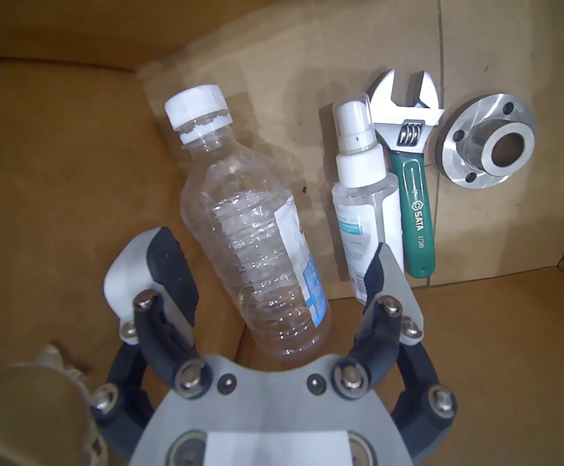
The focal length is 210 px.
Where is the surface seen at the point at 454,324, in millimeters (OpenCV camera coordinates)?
(150, 74, 166)

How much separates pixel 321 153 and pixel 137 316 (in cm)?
14.1

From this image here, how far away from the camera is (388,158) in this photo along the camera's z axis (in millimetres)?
149

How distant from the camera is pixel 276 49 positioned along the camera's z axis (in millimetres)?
118

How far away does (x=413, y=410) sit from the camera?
0.060 meters

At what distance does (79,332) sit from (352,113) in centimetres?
17.8

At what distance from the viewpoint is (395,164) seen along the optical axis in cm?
14.5

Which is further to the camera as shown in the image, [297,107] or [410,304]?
[297,107]

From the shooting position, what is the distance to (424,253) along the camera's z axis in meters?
0.164

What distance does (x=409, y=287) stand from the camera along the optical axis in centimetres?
9.6

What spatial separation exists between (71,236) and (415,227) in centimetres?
21.0

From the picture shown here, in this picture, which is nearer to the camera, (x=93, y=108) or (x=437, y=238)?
(x=93, y=108)

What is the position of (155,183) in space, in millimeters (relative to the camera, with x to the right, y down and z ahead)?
(-82, -36, 143)

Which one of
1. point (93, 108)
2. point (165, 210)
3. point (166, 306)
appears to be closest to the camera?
point (166, 306)

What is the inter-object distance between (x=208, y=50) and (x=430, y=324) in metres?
0.260

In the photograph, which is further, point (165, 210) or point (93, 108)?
point (165, 210)

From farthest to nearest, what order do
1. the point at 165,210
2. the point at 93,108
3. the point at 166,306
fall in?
the point at 165,210 → the point at 93,108 → the point at 166,306

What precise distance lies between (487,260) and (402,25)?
7.63 inches

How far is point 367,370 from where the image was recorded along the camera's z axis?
6.3 cm

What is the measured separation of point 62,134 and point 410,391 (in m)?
0.178

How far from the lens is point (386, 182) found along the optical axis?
0.441 feet

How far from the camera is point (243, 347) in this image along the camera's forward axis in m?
0.216

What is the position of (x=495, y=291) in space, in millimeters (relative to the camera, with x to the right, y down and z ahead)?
(200, 51, 176)
